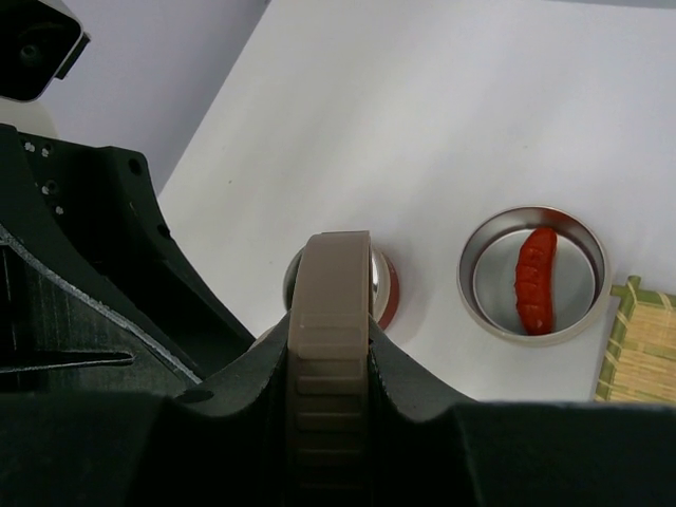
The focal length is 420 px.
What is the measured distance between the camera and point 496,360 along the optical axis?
368 millimetres

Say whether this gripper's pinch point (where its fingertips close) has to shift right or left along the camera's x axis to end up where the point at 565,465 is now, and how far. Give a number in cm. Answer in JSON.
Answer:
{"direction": "right", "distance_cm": 2.1}

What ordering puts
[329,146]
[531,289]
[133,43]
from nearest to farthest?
[531,289] < [329,146] < [133,43]

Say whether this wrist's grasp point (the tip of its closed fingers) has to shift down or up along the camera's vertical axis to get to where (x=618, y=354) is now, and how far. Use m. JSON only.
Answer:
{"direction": "down", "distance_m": 0.056}

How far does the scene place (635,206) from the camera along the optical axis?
35.1 centimetres

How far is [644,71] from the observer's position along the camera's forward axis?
1.238 ft

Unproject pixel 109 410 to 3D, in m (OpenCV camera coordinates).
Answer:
(-0.019, 0.012, 0.033)

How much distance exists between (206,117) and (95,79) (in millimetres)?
159

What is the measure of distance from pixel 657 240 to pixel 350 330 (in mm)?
351

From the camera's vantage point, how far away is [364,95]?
52.4 centimetres

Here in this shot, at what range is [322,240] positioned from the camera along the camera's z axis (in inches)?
4.99

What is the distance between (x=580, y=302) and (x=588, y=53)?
0.828 ft

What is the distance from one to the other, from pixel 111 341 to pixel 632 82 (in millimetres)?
466

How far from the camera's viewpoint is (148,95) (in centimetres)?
65.3

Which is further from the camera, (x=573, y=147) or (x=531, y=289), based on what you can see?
(x=573, y=147)

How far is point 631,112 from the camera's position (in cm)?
37.3

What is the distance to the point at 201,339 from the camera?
0.163m

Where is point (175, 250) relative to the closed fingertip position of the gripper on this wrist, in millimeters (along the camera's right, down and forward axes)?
(-65, -23, 27)

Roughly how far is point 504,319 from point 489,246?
6.9cm

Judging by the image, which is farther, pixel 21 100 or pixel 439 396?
pixel 21 100

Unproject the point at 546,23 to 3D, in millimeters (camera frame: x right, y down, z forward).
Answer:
(223, -249, 436)

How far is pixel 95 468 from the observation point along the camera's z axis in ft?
0.100

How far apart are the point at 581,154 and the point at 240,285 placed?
405mm

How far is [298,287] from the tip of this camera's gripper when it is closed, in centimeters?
3.9

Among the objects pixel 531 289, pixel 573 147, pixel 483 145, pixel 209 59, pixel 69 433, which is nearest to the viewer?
pixel 69 433

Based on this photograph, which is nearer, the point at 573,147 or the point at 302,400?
the point at 302,400

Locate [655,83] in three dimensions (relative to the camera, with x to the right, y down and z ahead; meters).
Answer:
(0.287, -0.157, 0.371)
